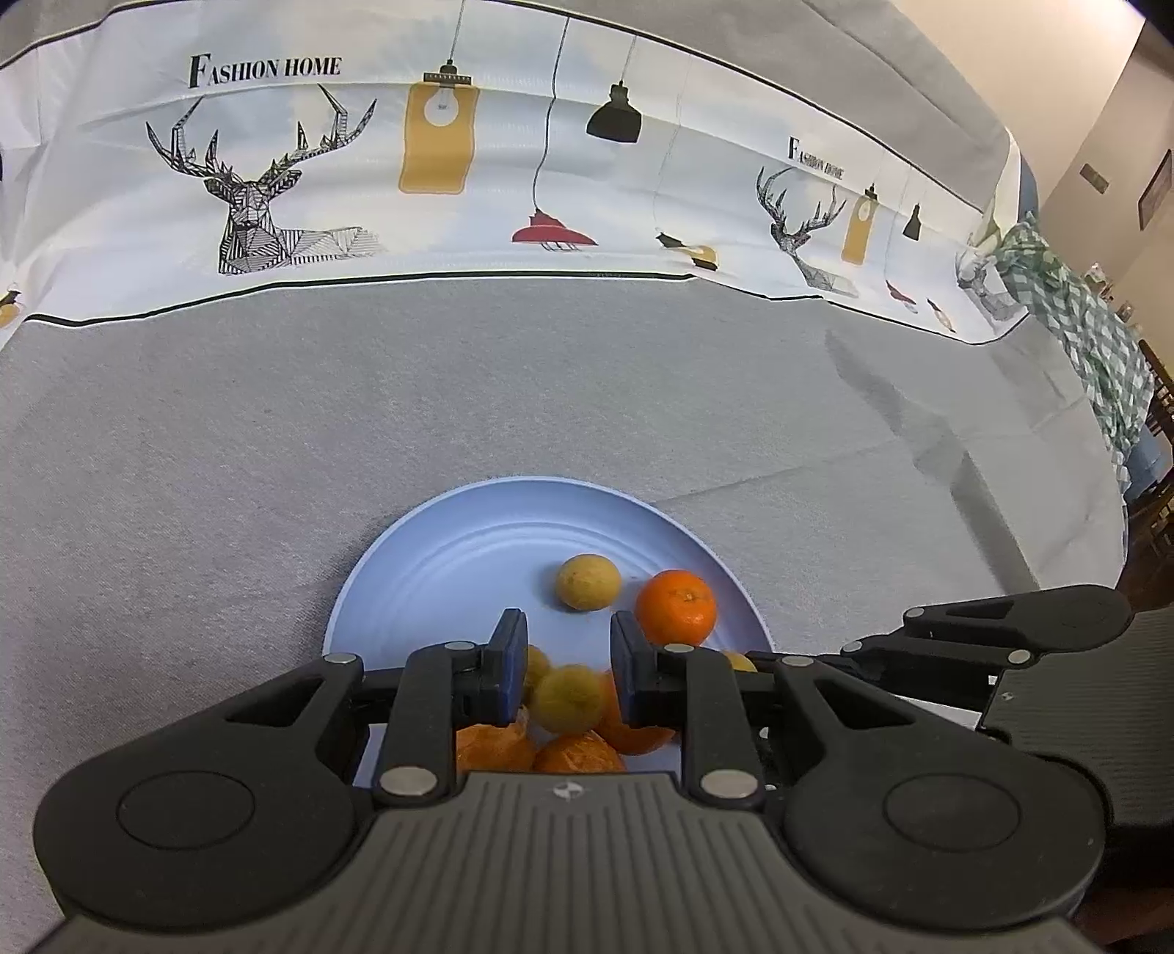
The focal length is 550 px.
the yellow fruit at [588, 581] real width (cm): 2.9
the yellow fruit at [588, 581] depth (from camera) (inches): 9.3
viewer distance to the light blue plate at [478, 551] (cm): 24.5
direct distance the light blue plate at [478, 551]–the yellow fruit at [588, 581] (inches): 2.0
